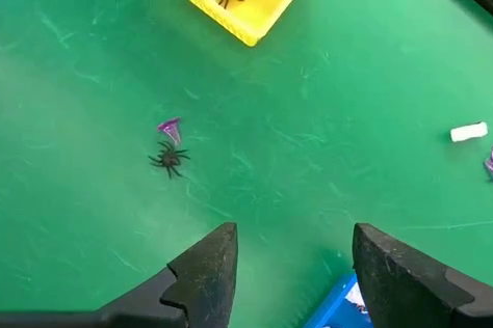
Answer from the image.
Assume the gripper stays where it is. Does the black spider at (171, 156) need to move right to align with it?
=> Yep.
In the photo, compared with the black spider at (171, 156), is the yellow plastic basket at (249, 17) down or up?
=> Up.
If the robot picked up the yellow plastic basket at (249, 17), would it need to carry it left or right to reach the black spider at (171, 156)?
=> Left.
